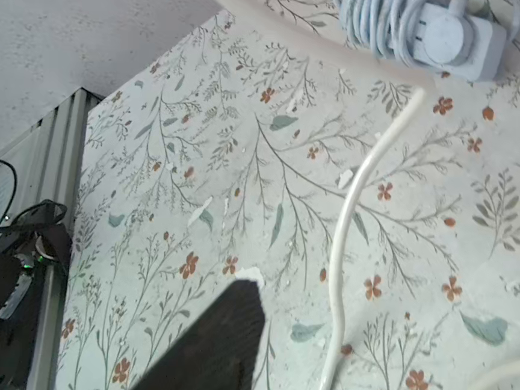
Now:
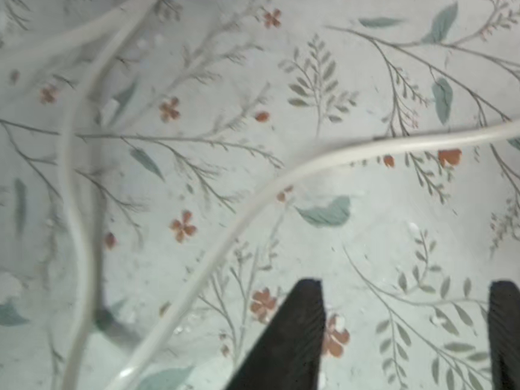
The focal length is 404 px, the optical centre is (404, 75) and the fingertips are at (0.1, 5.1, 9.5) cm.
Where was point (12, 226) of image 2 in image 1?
[269, 236]
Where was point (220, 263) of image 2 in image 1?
[392, 330]
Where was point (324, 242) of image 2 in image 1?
[478, 354]
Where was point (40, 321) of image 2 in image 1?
[268, 313]
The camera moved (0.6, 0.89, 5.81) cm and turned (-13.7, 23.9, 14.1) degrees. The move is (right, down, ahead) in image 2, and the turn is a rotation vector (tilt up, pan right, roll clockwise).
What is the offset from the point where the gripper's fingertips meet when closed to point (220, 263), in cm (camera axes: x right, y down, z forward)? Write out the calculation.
Match in image 1: (392, 330)
Lens distortion: small, but non-square pixels can throw off triangulation
Depth by eye ~ 20.3 cm
Right of the camera ~ -9.2 cm
Down from the camera ~ 8.8 cm
Offset = (right, down, depth) - fingertips = (-9.2, 8.8, 20.3) - (0.1, 5.1, 9.5) = (-9.3, 3.7, 10.8) cm
Is that point where the fingertips would close? no
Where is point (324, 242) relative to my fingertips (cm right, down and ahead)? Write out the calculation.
Match in image 1: (478, 354)
Lens distortion: small, but non-square pixels can throw off triangulation
Depth by eye ~ 19.8 cm
Right of the camera ~ -3.9 cm
Down from the camera ~ 7.6 cm
Offset = (right, down, depth) - fingertips = (-3.9, 7.6, 19.8) - (0.1, 5.1, 9.5) = (-4.0, 2.5, 10.3) cm
Is that point where the fingertips would close? no
